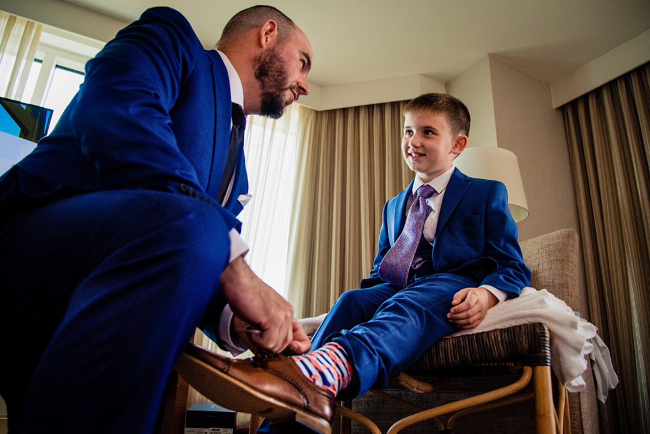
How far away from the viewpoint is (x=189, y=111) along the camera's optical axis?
755 mm

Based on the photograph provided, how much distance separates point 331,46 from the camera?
3.00 meters

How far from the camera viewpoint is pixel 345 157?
3.32m

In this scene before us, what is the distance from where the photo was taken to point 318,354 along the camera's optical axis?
2.62ft

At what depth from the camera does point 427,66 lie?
10.5 feet

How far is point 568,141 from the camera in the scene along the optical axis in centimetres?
317

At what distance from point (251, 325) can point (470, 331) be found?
58 cm

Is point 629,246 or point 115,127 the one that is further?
point 629,246

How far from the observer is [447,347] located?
3.20 feet

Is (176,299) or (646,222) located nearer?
(176,299)

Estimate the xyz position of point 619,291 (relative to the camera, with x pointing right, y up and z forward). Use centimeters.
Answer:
(178, -45, 259)

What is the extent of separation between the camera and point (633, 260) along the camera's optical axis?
8.38 feet

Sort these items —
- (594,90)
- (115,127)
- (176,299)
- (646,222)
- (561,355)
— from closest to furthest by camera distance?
(176,299) < (115,127) < (561,355) < (646,222) < (594,90)

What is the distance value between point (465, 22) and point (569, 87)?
1026mm

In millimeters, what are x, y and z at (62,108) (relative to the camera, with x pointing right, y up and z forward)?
(-1737, 714, 2828)

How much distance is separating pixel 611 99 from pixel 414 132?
2188 mm

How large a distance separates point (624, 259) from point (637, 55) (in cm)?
131

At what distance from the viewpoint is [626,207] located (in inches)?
105

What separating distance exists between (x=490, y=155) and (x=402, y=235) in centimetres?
107

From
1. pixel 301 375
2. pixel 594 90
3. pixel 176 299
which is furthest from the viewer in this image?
pixel 594 90

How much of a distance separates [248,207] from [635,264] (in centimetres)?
242

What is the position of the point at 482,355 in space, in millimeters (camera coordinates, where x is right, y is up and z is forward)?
(348, -305, 945)

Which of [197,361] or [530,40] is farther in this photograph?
[530,40]
